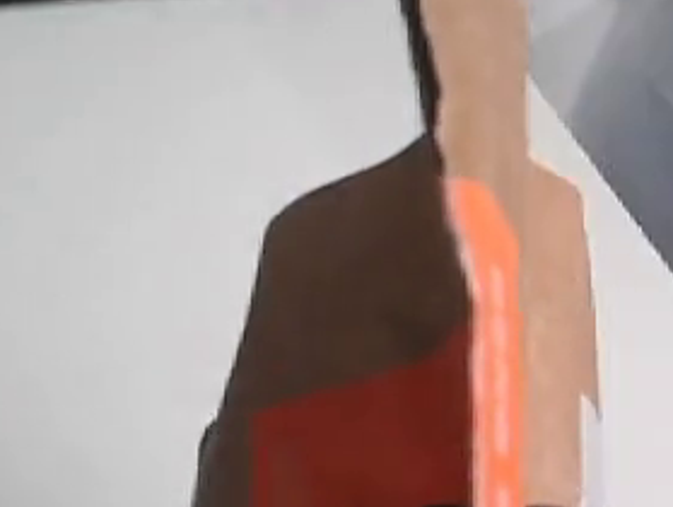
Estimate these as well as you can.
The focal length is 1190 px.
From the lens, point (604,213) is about 82.5 cm away.
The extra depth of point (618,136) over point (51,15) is 40.5 cm.
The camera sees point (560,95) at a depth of 128.2 cm.
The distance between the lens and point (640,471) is 68.6 cm.
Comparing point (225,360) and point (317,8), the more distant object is point (317,8).
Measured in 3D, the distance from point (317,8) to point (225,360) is 33.9 cm.
